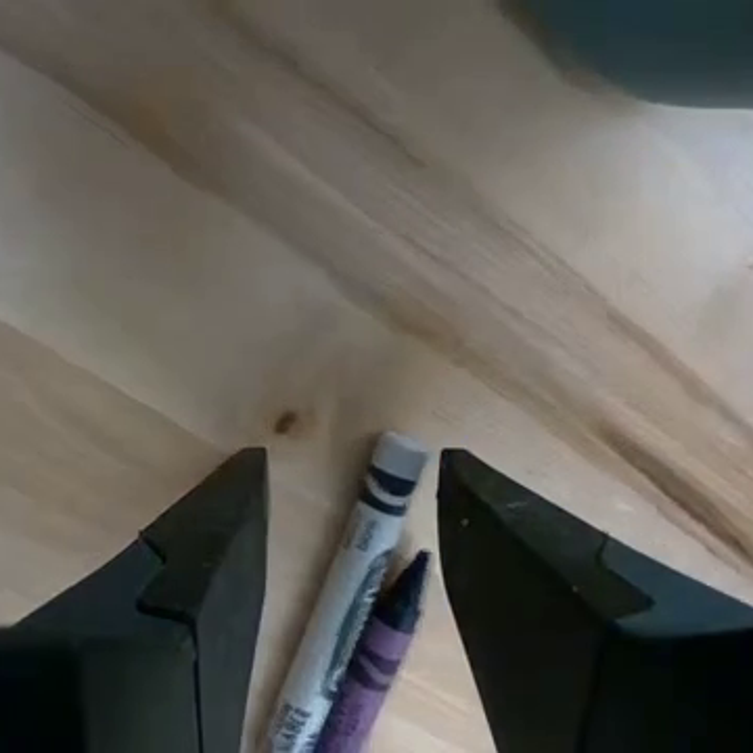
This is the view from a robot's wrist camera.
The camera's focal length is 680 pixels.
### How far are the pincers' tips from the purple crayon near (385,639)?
2.9 cm

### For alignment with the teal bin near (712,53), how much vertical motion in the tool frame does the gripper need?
up 6.3 cm

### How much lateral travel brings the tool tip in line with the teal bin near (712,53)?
right 3.9 cm

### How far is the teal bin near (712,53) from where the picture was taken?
8.1 cm

